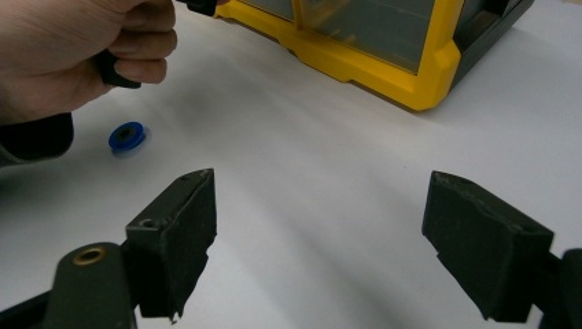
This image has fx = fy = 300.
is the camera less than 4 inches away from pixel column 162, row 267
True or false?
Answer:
true
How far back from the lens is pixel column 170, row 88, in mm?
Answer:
It's about 277 millimetres away.
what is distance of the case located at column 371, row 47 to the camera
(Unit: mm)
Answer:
Looks like 217 millimetres.
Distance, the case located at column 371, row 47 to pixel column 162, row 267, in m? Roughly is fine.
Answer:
approx 0.21 metres
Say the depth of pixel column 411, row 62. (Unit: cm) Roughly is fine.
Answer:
It's roughly 20 centimetres from the lens.
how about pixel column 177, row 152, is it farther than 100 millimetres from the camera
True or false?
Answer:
true
